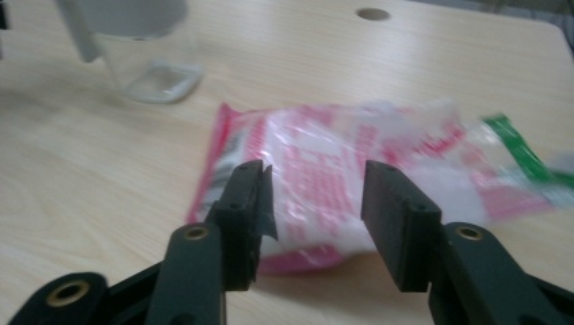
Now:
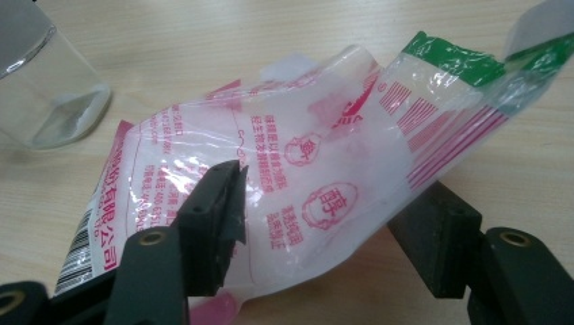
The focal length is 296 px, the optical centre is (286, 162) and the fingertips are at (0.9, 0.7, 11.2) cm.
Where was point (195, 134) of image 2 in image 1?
[316, 129]
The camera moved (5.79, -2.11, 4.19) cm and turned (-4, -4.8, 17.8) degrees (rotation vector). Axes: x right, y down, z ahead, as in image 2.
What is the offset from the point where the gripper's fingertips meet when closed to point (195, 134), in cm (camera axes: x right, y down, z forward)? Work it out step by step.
In image 1: (316, 129)
Lens distortion: small
Corrected for the turn = (316, 129) rotated by (4, 4.8, -17.8) degrees = (326, 96)
Shift in x = 326 - 195 = 131 px
Pixels from centre = 326 - 286 = 40 px
Depth = (focal length * move right - pixels from centre * move ahead) / shift = (296 * 5.79 - 40 * 4.19) / 131 = (1713.84 - 167.6) / 131 = 1546.24 / 131 = 11.8 cm
Right of the camera = (x - centre x) * depth / focal length = (195 - 286) * 11.8 / 296 = -3.6 cm
Down from the camera = (y - centre y) * depth / focal length = (134 - 162) * 11.8 / 296 = -1.1 cm
From the fingertips = (right, down, depth) - fingertips = (-3.6, -1.1, 11.8) - (0.9, 0.7, 11.2) = (-4.5, -1.8, 0.6) cm
Would closing now pinch that exact spot? maybe
